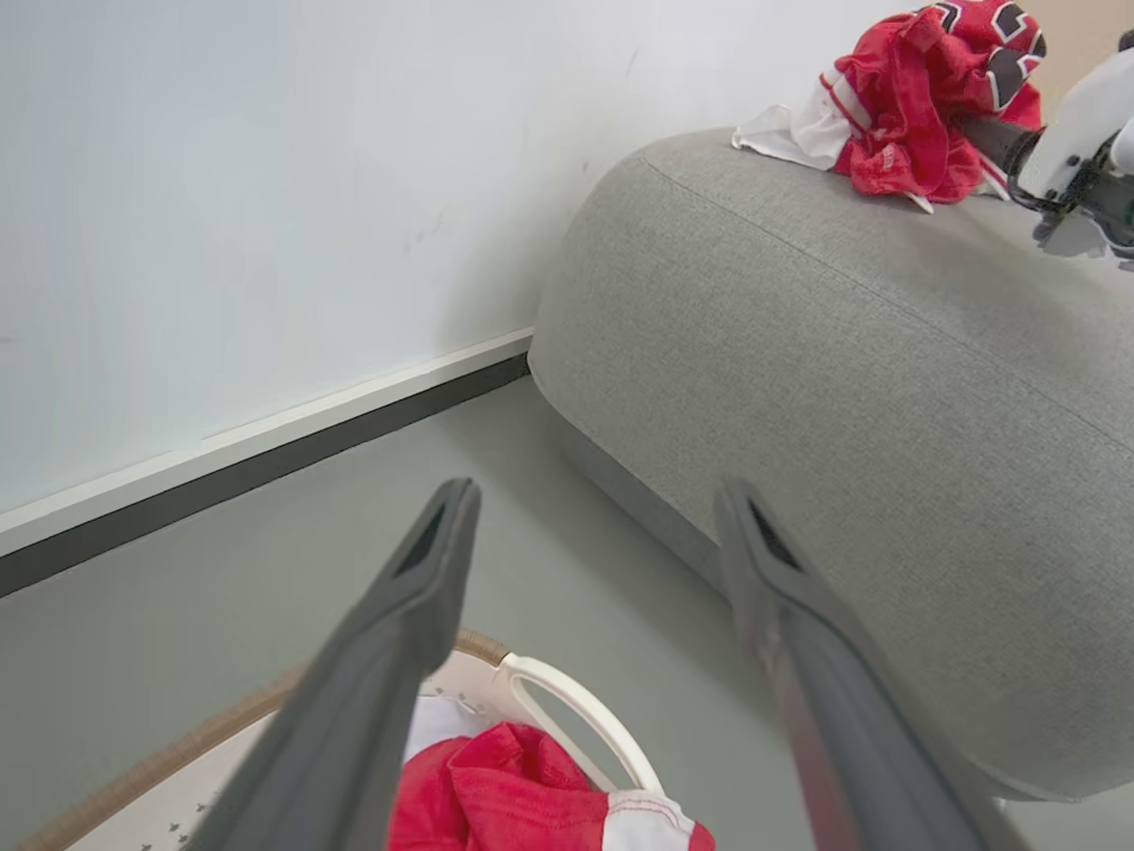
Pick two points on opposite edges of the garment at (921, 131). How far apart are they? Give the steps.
Physical size: about 13.3 cm
Edge pixels: (856, 45), (969, 193)
Size in the image = sqrt((969 - 856)^2 + (193 - 45)^2) = 186 px
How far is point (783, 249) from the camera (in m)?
0.38
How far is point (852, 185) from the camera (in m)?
0.41
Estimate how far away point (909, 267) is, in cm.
36.3
